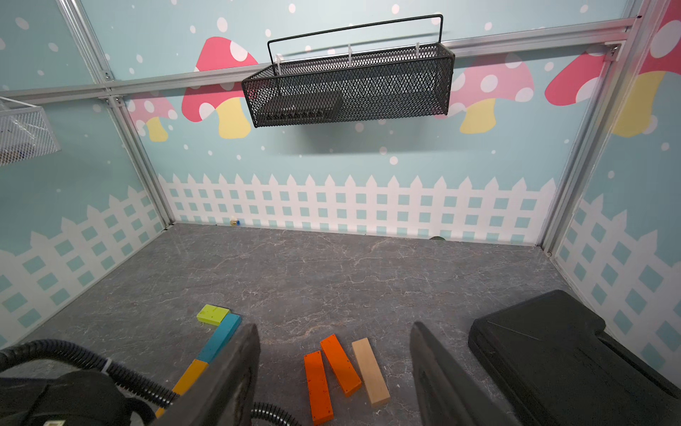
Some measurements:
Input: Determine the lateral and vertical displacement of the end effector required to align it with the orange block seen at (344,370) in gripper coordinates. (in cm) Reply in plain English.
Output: To line the gripper up with the orange block seen at (344,370) in its own frame, it should move 1.4 centimeters right and 30.2 centimeters down.
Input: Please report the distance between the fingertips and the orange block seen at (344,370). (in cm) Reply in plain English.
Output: Measured from the fingertips, the orange block seen at (344,370) is 34.7 centimeters away.
